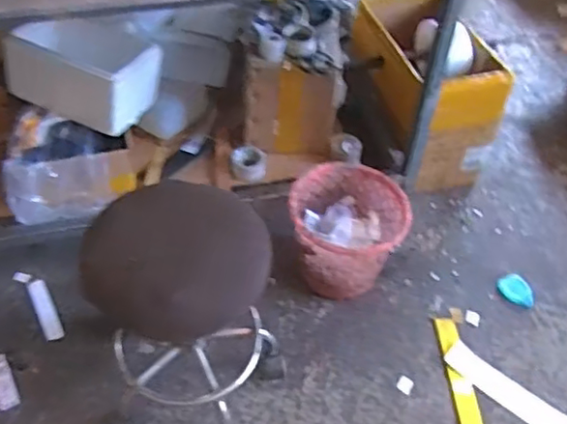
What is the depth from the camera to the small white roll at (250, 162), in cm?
172.0
